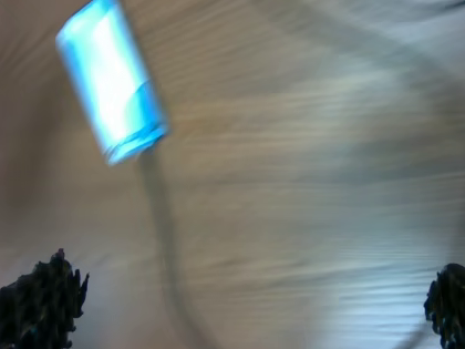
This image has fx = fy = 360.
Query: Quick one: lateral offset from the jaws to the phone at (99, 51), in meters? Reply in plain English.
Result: Seen from the wrist camera, the phone at (99, 51) is offset from the fingertips by 0.175 m left.
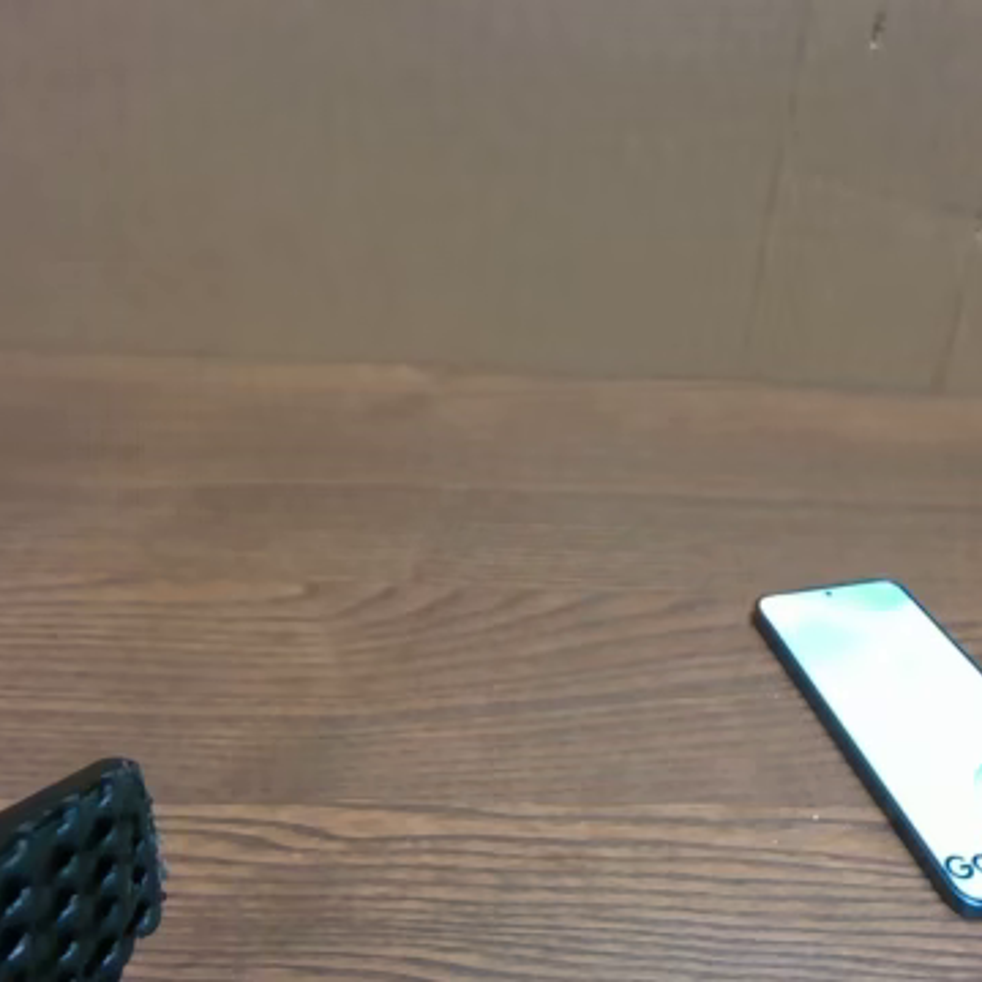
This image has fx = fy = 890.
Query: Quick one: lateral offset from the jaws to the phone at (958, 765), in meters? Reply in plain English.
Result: Seen from the wrist camera, the phone at (958, 765) is offset from the fingertips by 0.136 m right.
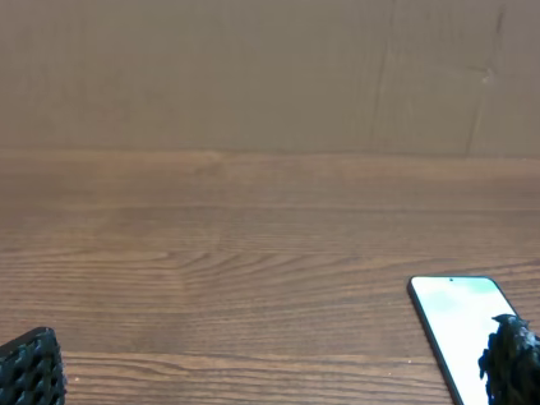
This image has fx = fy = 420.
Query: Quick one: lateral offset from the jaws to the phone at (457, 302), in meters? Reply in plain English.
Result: Seen from the wrist camera, the phone at (457, 302) is offset from the fingertips by 0.160 m right.
